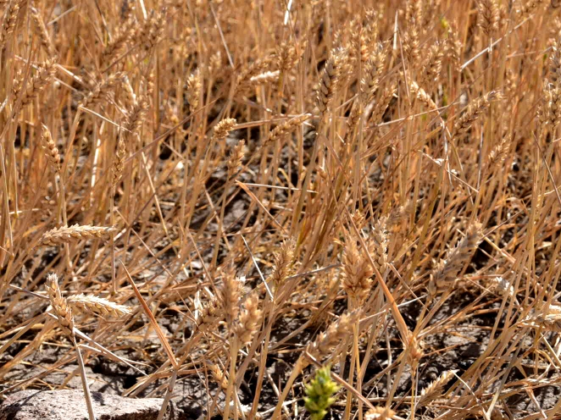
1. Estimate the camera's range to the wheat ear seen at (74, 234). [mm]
About 899 millimeters from the camera.
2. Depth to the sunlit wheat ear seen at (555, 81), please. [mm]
914 millimeters.
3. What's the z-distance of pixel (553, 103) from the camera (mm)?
897 millimeters.
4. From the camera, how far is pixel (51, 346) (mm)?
I'd estimate 1170 millimeters.
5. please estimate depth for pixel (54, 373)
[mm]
Its depth is about 1123 millimeters.
